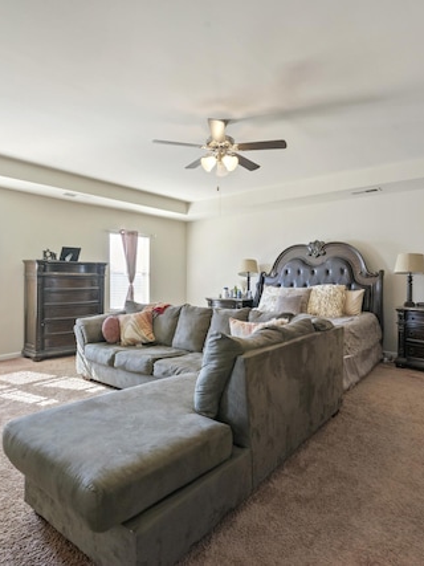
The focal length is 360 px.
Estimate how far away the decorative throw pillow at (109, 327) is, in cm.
421.9
